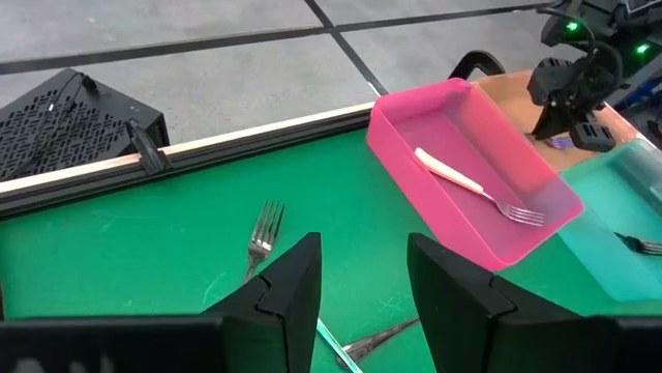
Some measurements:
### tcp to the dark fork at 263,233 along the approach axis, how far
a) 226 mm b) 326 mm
a

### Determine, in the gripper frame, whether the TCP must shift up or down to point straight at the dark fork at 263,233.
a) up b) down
b

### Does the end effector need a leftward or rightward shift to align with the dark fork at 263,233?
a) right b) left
b

